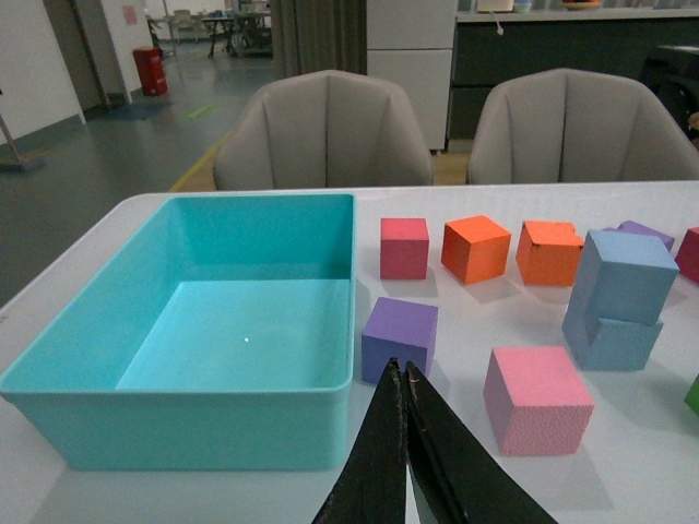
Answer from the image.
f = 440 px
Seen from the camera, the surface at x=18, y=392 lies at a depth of 11 inches.
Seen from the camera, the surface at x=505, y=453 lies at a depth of 14 inches.
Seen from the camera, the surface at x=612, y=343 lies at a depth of 16 inches.
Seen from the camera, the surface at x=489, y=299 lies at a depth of 21 inches.
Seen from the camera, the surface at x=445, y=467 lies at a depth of 3 inches.
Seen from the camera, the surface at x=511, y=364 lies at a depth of 14 inches.
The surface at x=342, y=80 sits 40 inches from the camera.
